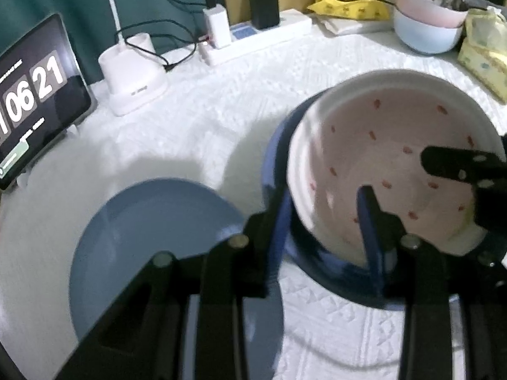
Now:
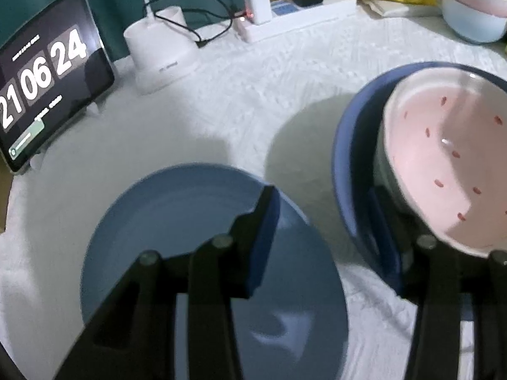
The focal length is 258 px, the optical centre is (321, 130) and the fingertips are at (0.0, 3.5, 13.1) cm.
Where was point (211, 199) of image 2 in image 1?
[175, 208]
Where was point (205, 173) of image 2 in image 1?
[172, 187]
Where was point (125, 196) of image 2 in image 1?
[103, 209]
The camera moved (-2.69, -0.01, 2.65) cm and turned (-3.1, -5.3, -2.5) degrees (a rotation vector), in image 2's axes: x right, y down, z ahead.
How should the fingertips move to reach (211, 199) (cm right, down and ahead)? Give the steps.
Match in image 1: (175, 208)
Lens distortion: too large to triangulate
Depth ≈ 16.5 cm
Right of the camera ≈ -7.8 cm
Down from the camera ≈ 4.9 cm
Offset = (right, down, depth) - fingertips = (-7.8, 4.9, 16.5) - (0.0, 3.5, 13.1) = (-7.8, 1.4, 3.4) cm
Would closing now pinch that exact spot? no
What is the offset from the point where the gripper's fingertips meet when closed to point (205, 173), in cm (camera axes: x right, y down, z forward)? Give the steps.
Match in image 1: (172, 187)
Lens distortion: too large to triangulate
Depth ≈ 16.3 cm
Right of the camera ≈ -8.0 cm
Down from the camera ≈ 3.0 cm
Offset = (right, down, depth) - fingertips = (-8.0, 3.0, 16.3) - (0.0, 3.5, 13.1) = (-8.0, -0.5, 3.2) cm
Would closing now pinch that exact spot? no
